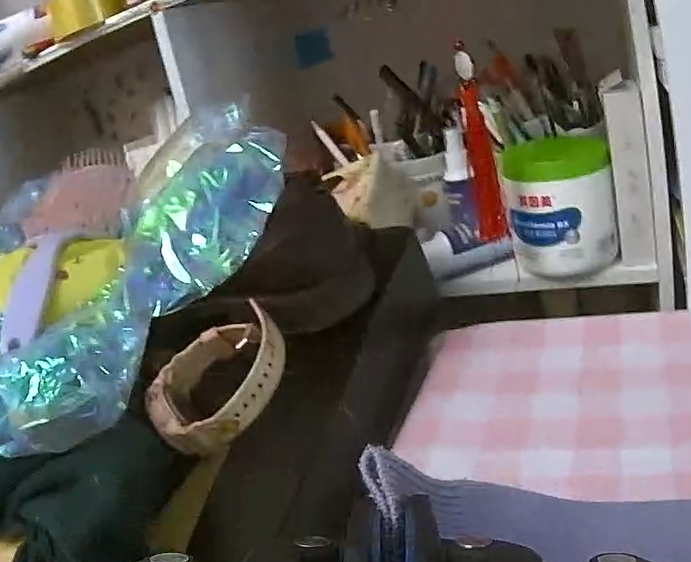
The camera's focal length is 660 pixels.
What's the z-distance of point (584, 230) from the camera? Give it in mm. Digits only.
495

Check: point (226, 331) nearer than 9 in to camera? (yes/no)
No

